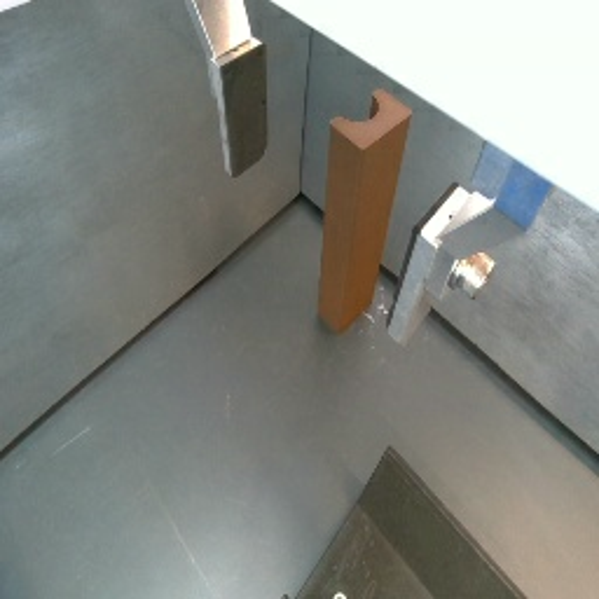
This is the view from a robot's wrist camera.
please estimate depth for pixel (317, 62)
40.3 cm, roughly.
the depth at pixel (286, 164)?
The camera is 39.9 cm from pixel (286, 164).
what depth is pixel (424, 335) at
Around 33.4 cm.
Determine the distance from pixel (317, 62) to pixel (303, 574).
Somewhere around 37.3 cm.
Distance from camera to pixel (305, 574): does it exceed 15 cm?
yes
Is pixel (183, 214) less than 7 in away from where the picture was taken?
no
